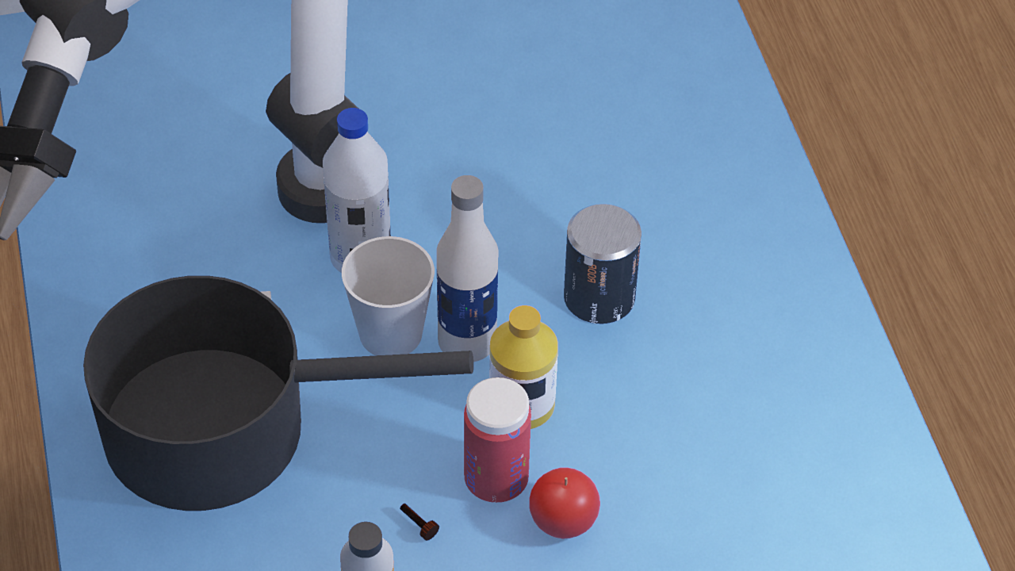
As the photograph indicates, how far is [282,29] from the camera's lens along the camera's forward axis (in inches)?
97.39

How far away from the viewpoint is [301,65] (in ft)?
7.034

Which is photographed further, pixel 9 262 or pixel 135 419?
pixel 9 262

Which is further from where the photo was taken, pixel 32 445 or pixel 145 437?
pixel 32 445

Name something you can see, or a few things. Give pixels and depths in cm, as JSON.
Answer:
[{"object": "can", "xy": [602, 263], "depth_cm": 212.7}, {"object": "bottle", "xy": [354, 187], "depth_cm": 213.3}]

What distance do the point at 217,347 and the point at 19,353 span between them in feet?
4.072

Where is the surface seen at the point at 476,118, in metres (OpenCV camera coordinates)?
(-0.035, -0.185, 2.389)

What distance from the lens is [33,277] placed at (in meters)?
2.235

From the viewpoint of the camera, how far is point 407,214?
2.298 metres

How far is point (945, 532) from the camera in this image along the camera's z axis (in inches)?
80.81

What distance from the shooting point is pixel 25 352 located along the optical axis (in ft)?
10.904

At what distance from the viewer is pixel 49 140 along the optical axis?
1998mm

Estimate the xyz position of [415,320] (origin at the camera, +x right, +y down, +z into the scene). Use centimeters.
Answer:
(-9.1, 3.5, 213.1)

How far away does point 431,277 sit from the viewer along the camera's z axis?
2.115 m

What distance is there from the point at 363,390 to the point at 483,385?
194mm

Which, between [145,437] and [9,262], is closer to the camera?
[145,437]

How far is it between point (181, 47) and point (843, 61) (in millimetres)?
1616

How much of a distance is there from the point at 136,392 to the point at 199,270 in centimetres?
16.8
